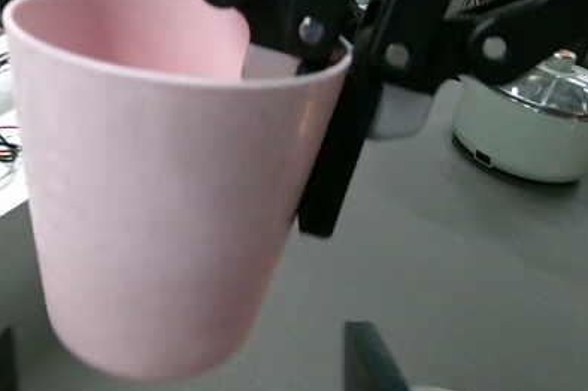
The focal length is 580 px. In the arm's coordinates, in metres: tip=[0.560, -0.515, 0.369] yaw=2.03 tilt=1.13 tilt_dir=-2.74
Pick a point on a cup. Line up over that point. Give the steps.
Cup: pixel (161, 181)
Spot straight below the gripper: (182, 362)
Error right in the image ≈ -0.009 m
Error up in the image ≈ -0.007 m, ignoring height (the point only appears above the landing spot because of the viewpoint)
Image right, in the arm's axes = (cos(yaw), sin(yaw)) = (cos(2.03), sin(2.03)) = (-0.443, 0.896)
Image up, in the arm's axes = (-sin(yaw), cos(yaw)) = (-0.896, -0.443)
Move = error right × image right + error up × image up = -0.009 × (-0.443, 0.896) + (-0.007) × (-0.896, -0.443) = (0.010, -0.005) m
New position = tip + move = (0.560, -0.515) + (0.010, -0.005) = (0.570, -0.520) m
Length of the move = √(0.010² + (-0.005)²) = 0.011 m
Already lined up (within 0.02 m)? 0.011 < 0.02, so yes
